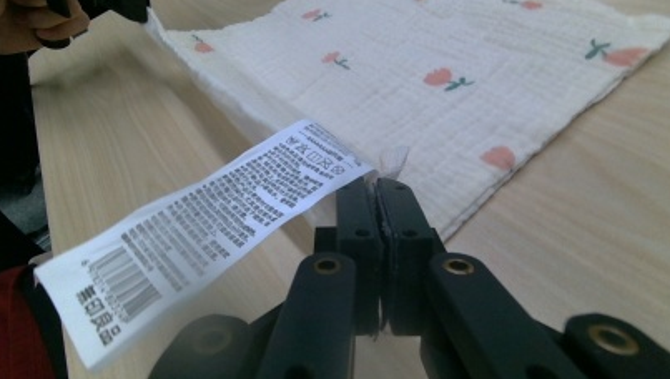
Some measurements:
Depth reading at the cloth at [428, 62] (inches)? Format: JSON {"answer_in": 9.4}
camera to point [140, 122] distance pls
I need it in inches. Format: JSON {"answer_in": 11.5}
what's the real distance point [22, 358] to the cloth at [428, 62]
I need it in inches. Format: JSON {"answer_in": 13.3}
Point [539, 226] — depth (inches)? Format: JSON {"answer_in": 6.1}
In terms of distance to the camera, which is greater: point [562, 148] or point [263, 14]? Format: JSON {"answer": "point [263, 14]"}
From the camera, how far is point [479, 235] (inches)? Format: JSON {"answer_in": 6.2}
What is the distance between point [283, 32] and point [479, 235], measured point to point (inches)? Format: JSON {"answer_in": 9.7}
